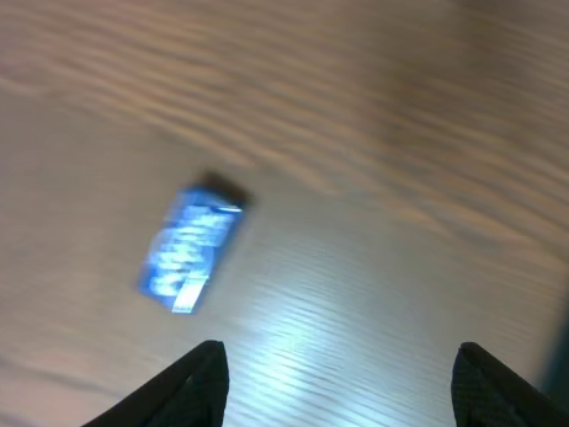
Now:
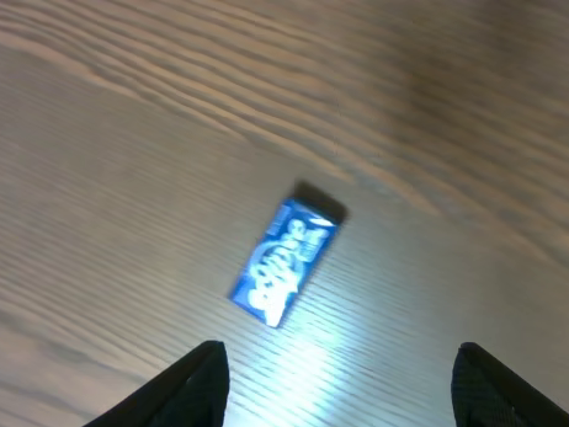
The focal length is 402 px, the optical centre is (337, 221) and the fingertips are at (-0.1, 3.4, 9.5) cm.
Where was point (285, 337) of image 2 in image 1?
[201, 324]
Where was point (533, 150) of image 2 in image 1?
[424, 129]
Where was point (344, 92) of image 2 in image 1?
[243, 81]
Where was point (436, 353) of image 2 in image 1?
[357, 333]
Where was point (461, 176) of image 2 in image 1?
[359, 157]
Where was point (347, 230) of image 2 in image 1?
[254, 215]
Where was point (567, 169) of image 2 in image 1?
[455, 145]
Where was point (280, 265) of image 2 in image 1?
[185, 251]
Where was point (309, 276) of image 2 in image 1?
[220, 261]
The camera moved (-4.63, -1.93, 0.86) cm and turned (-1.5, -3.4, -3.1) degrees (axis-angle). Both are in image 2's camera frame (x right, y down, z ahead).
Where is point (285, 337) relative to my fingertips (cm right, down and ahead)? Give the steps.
Match in image 1: (201, 324)
Lens distortion: small
Without the rotation = (201, 324) rotated by (1.5, 3.4, 3.1) degrees = (223, 304)
Parallax in x = 223 - 285 = -62 px
Pixels from centre = 223 - 337 = -114 px
Depth = (focal length * move right - pixels from centre * move ahead) / parallax = (402 * (-4.63) - (-114) * 0.86) / (-62) = (-1861.26 - (-98.04)) / (-62) = -1763.22 / (-62) = 28.4 cm
Right of the camera = (x - centre x) * depth / focal length = (285 - 337) * 28.4 / 402 = -3.7 cm
Down from the camera = (y - centre y) * depth / focal length = (337 - 221) * 28.4 / 402 = 8.2 cm
Offset = (right, down, depth) - fingertips = (-3.7, 8.2, 28.4) - (-0.1, 3.4, 9.5) = (-3.6, 4.8, 18.9) cm
Would closing now pinch that exact spot? no
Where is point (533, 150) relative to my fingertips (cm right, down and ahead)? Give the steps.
Match in image 1: (424, 129)
Lens distortion: small
Without the rotation = (424, 129) rotated by (1.5, 3.4, 3.1) degrees = (455, 122)
Parallax in x = 455 - 533 = -78 px
Pixels from centre = 455 - 337 = 118 px
Depth = (focal length * move right - pixels from centre * move ahead) / parallax = (402 * (-4.63) - 118 * 0.86) / (-78) = (-1861.26 - 101.48) / (-78) = -1962.74 / (-78) = 25.2 cm
Right of the camera ≈ 12.4 cm
Down from the camera ≈ -4.5 cm
Offset = (right, down, depth) - fingertips = (12.4, -4.5, 25.2) - (-0.1, 3.4, 9.5) = (12.5, -7.9, 15.7) cm
Would closing now pinch that exact spot? no
